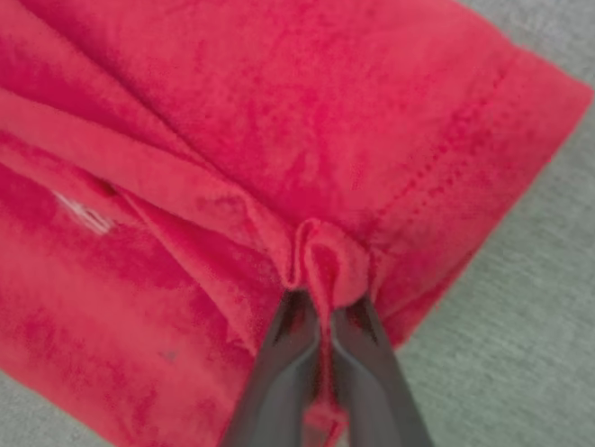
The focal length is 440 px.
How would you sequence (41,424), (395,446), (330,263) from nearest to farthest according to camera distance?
(395,446) < (330,263) < (41,424)

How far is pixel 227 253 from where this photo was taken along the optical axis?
0.107 meters

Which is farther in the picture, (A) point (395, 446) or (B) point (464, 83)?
(B) point (464, 83)

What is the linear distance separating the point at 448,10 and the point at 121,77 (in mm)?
77

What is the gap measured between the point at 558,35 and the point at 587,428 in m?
0.093

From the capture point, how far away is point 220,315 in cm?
10.7

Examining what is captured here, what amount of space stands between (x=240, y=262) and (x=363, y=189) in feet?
0.111

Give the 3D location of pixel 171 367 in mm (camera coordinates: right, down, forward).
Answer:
(-32, 36, 109)

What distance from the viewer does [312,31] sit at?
0.338 ft

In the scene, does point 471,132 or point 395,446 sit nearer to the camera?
point 395,446

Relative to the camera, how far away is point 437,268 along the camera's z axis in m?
0.101

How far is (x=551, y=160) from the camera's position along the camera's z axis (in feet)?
0.324

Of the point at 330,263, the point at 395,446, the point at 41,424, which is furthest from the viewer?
the point at 41,424

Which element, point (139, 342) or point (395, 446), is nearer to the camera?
point (395, 446)

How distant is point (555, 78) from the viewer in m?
0.095

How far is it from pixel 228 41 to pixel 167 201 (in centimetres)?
4.0

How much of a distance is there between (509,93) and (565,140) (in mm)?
18

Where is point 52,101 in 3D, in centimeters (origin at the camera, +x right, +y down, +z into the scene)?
(-6.0, -3.0, 11.0)

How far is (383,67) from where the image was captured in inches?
3.95

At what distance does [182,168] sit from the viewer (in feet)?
0.340

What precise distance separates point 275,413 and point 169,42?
87mm

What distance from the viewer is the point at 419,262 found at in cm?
10.1

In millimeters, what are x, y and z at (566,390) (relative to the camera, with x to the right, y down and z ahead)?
(65, 40, 100)
